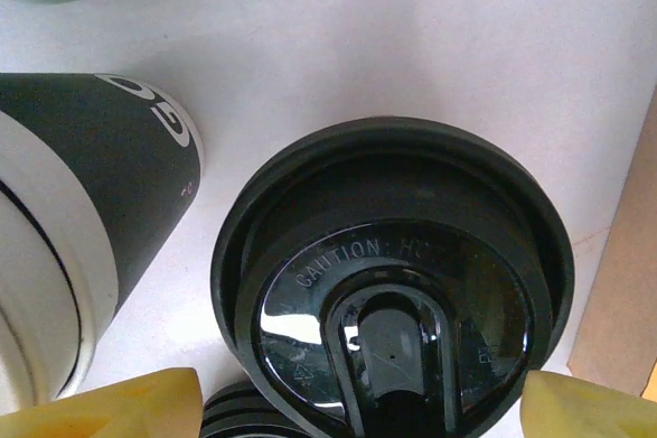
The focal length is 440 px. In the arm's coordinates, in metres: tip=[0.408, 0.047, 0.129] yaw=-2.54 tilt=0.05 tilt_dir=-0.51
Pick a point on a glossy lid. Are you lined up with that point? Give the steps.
Glossy lid: at (391, 289)
Where the gripper would land: (362, 371)
Offset right in the image ≈ 0.005 m
Offset up in the image ≈ 0.022 m
Image right, in the arm's axes = (cos(yaw), sin(yaw)) = (cos(-2.54), sin(-2.54)) = (-0.824, -0.566)
Image up, in the arm's axes = (-sin(yaw), cos(yaw)) = (0.566, -0.824)
Move = offset right · image right + offset up · image up = 0.005 · (-0.824, -0.566) + 0.022 · (0.566, -0.824) = (0.008, -0.021) m
Target = tip + move = (0.408, 0.047) + (0.008, -0.021) = (0.416, 0.026) m
Distance to move = √(0.008² + (-0.021)²) = 0.022 m
Lined up (within 0.02 m)? 0.022 ≥ 0.02, so no
